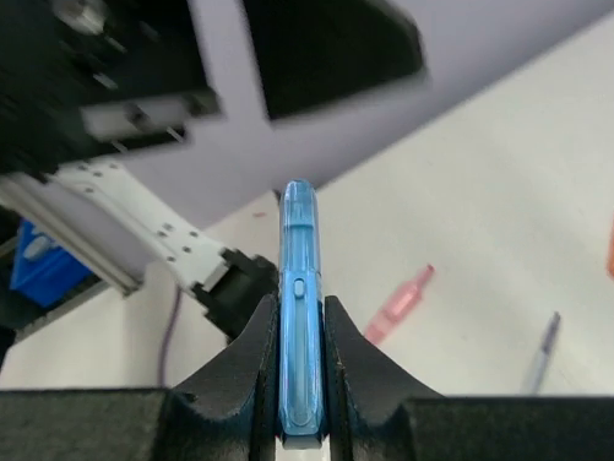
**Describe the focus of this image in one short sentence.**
The object in the centre is fairly sharp, while the background is blurry.

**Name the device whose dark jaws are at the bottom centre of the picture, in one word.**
Gripper

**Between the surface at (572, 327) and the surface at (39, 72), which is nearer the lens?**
That would be the surface at (39, 72).

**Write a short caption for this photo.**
Gripper holding a translucent item

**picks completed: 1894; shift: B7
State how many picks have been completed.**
1894 picks have been completed.

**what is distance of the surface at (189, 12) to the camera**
The depth is 16.3 centimeters.

